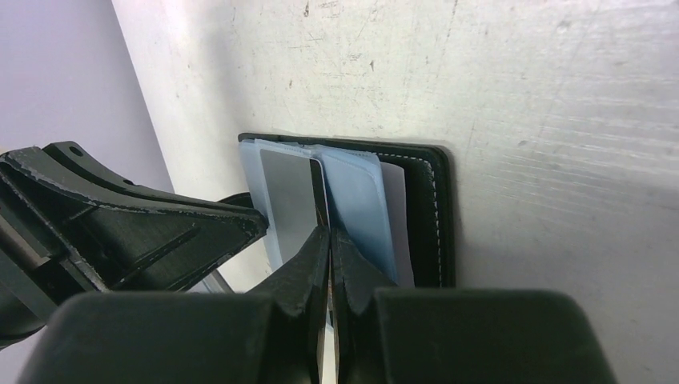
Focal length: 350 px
Estimate the camera's range to the spot at [45, 42].
Options: 47.3 centimetres | 25.2 centimetres
47.3 centimetres

Estimate the camera's range to the spot at [26, 197].
Options: 7.7 centimetres | 31.1 centimetres | 15.5 centimetres | 3.9 centimetres
15.5 centimetres

Estimate the camera's range to the spot at [489, 26].
Options: 34.6 centimetres | 74.6 centimetres | 16.1 centimetres | 7.5 centimetres
7.5 centimetres

Estimate the camera's range to the spot at [560, 136].
Options: 4.4 centimetres | 7.0 centimetres
7.0 centimetres

Estimate the camera's range to the spot at [35, 263].
Options: 10.6 centimetres | 15.6 centimetres
15.6 centimetres

Estimate the camera's range to the spot at [448, 205].
Options: 9.8 centimetres | 5.0 centimetres
9.8 centimetres

Checking: how far is the spot at [449, 112] from my camera right now?
Options: 33.1 centimetres | 9.0 centimetres | 17.3 centimetres | 63.4 centimetres
9.0 centimetres

What's the straight distance from the spot at [26, 197] over to the spot at [489, 26]?
Options: 9.9 centimetres | 7.1 centimetres | 13.9 centimetres | 19.5 centimetres
19.5 centimetres

